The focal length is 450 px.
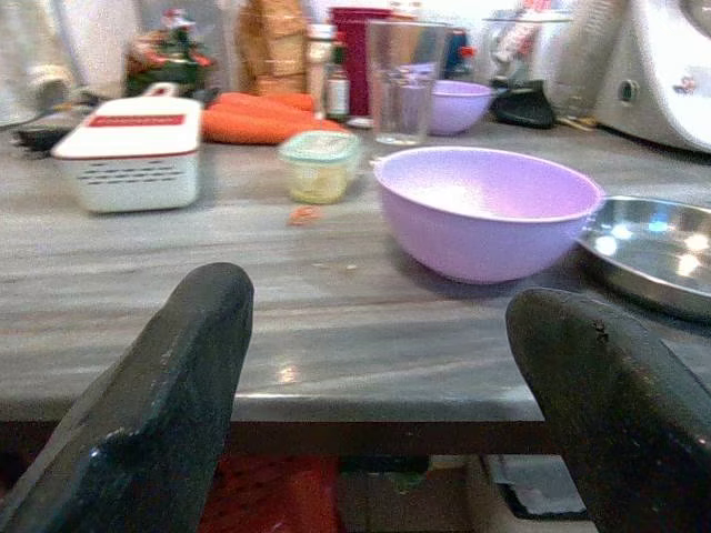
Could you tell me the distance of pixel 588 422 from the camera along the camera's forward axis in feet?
0.25

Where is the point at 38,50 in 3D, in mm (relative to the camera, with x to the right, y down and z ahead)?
(-513, -344, 716)

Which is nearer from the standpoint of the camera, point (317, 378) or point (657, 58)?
point (317, 378)

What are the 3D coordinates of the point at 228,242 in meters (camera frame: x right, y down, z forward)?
(-0.098, -0.017, 0.338)

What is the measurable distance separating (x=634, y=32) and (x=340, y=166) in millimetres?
502

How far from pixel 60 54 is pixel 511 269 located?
2.694 ft

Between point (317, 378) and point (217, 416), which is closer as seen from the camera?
point (217, 416)

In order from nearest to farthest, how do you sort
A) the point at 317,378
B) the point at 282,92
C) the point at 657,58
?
1. the point at 317,378
2. the point at 657,58
3. the point at 282,92

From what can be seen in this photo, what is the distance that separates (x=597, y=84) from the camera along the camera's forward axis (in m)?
0.74

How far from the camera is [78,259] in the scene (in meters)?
0.31

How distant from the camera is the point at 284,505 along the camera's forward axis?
1.459ft

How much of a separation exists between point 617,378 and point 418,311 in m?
0.20

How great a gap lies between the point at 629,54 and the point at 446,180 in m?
0.48

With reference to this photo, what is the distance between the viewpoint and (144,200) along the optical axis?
0.36 m

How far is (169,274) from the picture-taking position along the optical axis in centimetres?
29.4

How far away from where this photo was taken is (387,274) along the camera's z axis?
304 mm

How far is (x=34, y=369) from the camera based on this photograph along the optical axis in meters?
0.22

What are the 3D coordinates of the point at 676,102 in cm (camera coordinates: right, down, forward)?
(39.4, -20.3, 55.7)

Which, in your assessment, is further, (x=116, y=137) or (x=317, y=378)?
(x=116, y=137)

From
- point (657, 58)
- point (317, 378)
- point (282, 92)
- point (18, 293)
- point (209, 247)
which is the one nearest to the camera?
point (317, 378)

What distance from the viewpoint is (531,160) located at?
1.080 feet

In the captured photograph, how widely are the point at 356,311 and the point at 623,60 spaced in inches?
25.02

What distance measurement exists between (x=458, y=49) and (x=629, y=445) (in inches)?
29.30
